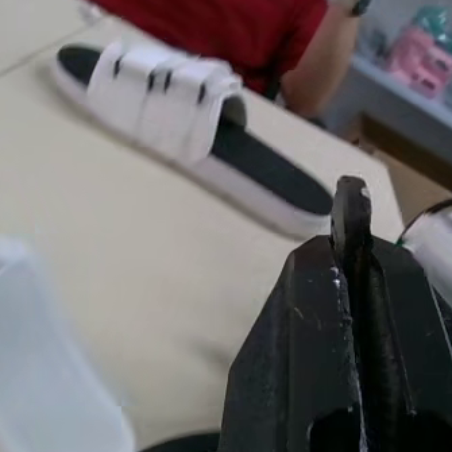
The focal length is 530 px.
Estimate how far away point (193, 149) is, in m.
0.410
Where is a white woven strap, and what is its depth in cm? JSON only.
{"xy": [161, 96], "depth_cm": 40.1}
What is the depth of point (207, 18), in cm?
91.6
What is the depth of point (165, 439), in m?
0.225
